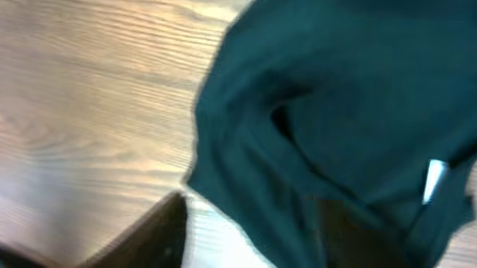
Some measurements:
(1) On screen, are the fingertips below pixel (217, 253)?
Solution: No.
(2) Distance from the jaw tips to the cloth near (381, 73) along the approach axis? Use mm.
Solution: 158 millimetres.
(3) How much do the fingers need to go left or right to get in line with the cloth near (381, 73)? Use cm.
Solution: 10.4 centimetres right.
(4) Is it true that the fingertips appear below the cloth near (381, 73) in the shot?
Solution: Yes.
